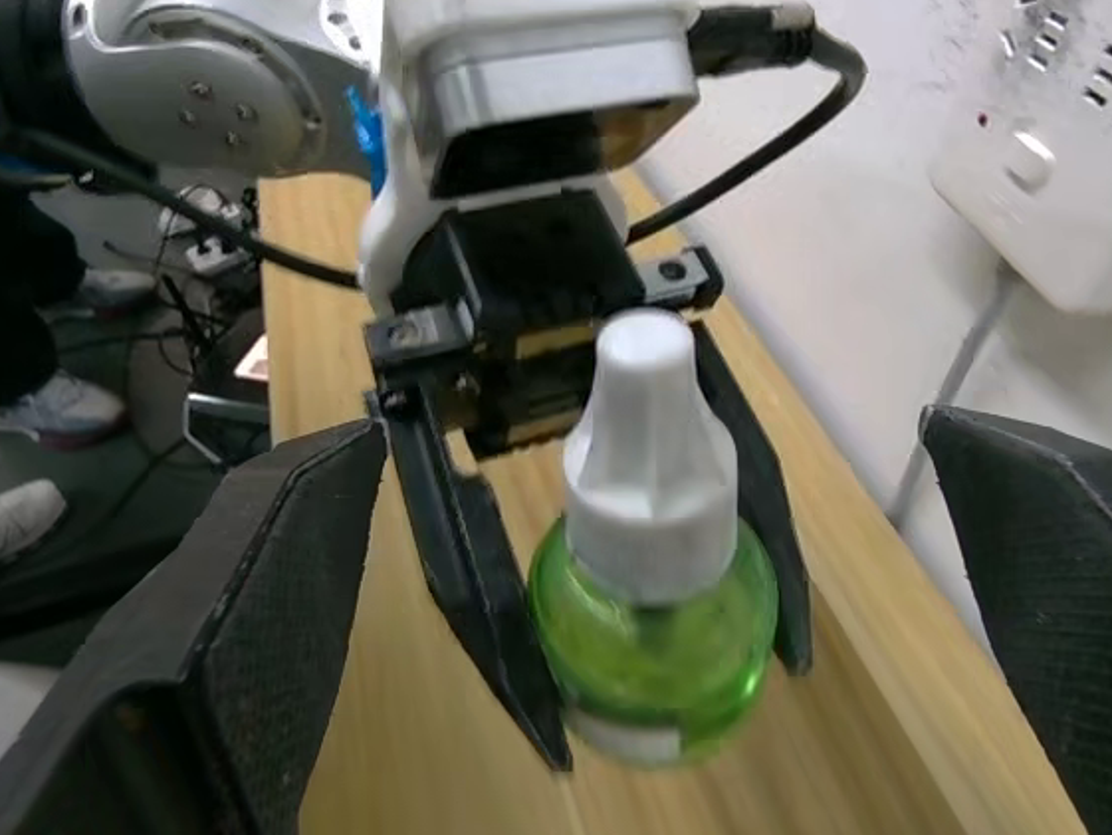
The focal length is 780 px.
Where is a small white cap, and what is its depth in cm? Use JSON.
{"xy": [647, 459], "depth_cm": 9.9}
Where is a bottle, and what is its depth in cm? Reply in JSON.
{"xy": [653, 588], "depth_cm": 11.0}
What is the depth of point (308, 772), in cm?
7.3
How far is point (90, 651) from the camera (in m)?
0.059
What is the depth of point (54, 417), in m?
1.123
